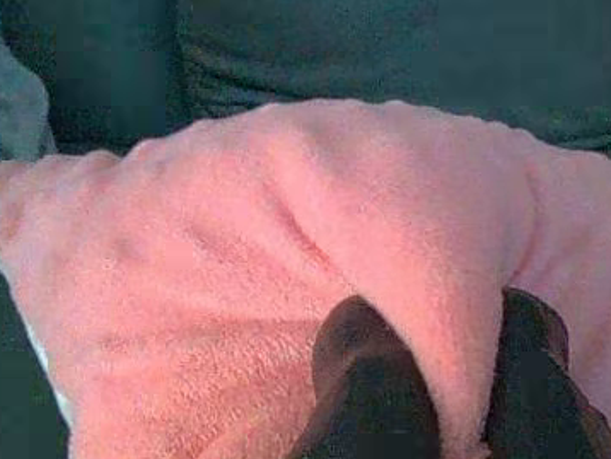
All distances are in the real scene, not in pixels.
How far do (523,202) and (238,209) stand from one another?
0.164 feet

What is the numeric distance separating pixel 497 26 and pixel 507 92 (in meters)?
0.055

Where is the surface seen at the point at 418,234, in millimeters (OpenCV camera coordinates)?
(15, 1, 90)

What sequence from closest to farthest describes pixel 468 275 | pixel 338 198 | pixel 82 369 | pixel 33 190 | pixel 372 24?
1. pixel 468 275
2. pixel 338 198
3. pixel 82 369
4. pixel 33 190
5. pixel 372 24

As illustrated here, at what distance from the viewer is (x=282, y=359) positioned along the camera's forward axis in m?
0.107

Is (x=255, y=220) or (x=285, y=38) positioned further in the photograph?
(x=285, y=38)

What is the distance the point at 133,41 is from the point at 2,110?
5.09 inches

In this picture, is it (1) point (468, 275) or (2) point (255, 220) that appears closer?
(1) point (468, 275)

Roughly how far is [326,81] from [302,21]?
49 millimetres

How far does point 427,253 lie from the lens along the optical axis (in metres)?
0.086

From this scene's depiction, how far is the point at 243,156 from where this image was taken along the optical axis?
5.15 inches

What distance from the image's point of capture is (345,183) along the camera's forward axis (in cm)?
10.8

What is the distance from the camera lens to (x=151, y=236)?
13.5 centimetres

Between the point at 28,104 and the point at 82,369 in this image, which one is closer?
the point at 82,369

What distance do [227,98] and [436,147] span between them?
513 millimetres

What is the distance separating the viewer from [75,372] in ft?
0.429

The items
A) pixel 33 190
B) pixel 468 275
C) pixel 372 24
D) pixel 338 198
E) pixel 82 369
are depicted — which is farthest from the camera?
pixel 372 24

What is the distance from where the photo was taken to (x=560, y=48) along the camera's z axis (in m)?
0.576

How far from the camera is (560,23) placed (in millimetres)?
568

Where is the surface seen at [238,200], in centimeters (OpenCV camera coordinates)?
(-1.2, -0.5, 12.5)

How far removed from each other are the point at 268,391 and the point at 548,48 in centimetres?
54.4

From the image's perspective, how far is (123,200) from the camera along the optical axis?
5.88 inches

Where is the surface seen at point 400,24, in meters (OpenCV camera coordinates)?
(0.076, -0.162, 0.559)
